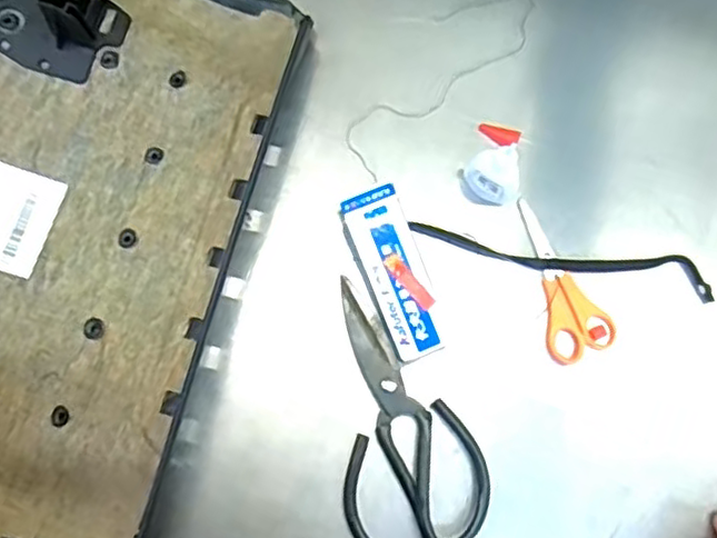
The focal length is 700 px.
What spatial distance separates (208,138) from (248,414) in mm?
192

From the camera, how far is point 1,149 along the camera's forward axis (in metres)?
0.476

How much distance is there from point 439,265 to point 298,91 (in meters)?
0.169

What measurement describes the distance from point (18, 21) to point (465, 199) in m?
0.336

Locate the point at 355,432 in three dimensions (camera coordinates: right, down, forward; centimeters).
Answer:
(-0.2, 11.4, 48.7)

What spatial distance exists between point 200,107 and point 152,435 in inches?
8.75

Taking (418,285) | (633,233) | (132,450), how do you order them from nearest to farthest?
(132,450)
(418,285)
(633,233)

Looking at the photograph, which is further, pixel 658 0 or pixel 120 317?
pixel 658 0

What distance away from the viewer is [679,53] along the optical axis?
0.564 metres

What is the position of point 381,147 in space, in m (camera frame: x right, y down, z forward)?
(0.018, -0.091, 0.530)

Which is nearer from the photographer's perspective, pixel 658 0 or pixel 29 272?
pixel 29 272

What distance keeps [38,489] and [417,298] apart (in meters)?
0.277

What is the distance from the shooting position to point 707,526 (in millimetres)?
488

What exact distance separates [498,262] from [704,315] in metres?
0.160

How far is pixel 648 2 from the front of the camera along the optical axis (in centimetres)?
56.9

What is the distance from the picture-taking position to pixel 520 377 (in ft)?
1.669

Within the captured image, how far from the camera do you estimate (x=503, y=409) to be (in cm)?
50.4

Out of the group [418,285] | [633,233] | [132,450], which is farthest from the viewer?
[633,233]

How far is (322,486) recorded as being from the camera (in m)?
0.480

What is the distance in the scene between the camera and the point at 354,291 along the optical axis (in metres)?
0.505

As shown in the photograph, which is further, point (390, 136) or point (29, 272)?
point (390, 136)

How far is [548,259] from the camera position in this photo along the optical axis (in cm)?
51.5

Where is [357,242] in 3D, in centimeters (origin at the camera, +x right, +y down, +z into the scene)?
(-0.1, -1.8, 49.2)
